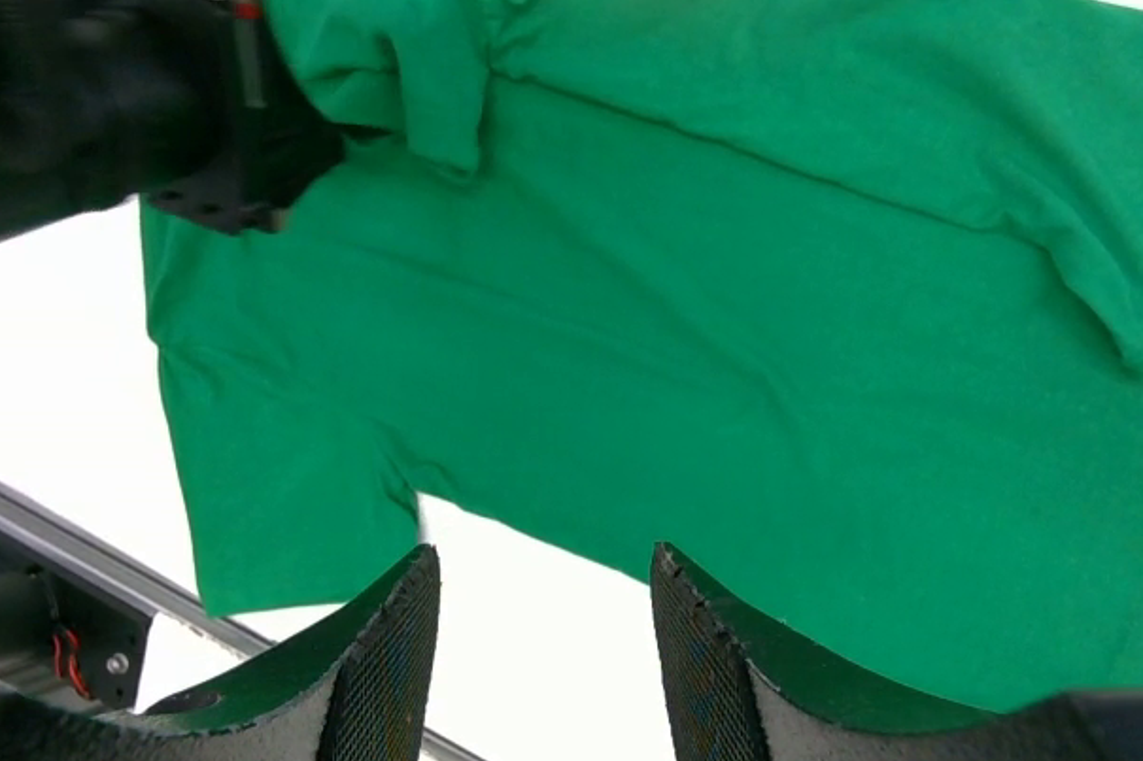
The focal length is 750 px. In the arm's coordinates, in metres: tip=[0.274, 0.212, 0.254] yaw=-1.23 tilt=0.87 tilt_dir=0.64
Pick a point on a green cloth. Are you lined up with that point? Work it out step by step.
Green cloth: at (754, 280)
Where the gripper would land if lowered vertically: (707, 464)
Error right in the image: about 0.022 m
Error up in the image: about 0.091 m
Image right, in the arm's axes = (cos(yaw), sin(yaw)) = (cos(-1.23), sin(-1.23)) = (0.334, -0.942)
Image up, in the arm's axes = (-sin(yaw), cos(yaw)) = (0.942, 0.334)
Move = error right * image right + error up * image up = 0.022 * (0.334, -0.942) + 0.091 * (0.942, 0.334) = (0.093, 0.010) m
New position = tip + move = (0.274, 0.212) + (0.093, 0.010) = (0.367, 0.222) m
Distance to move = sqrt(0.093^2 + 0.010^2) = 0.094 m
Lined up (within 0.02 m)? 0.094 >= 0.02, so no
